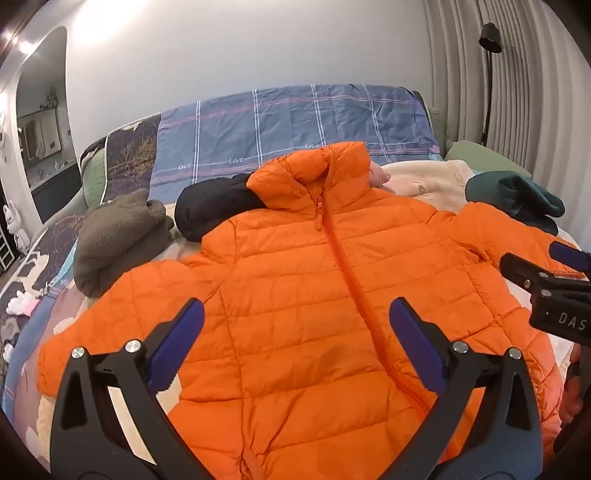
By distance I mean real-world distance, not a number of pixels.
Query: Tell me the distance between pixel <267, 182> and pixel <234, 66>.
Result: Approximately 110.2 centimeters
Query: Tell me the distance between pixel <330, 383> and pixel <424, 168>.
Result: Approximately 76.5 centimeters
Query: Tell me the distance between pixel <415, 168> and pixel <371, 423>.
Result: Approximately 77.1 centimeters
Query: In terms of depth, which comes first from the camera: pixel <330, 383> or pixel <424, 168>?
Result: Pixel <330, 383>
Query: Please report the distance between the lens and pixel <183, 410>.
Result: Approximately 14.5 centimeters
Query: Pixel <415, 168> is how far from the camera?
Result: Approximately 69.7 centimeters
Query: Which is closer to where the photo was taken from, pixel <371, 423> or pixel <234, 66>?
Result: Pixel <371, 423>
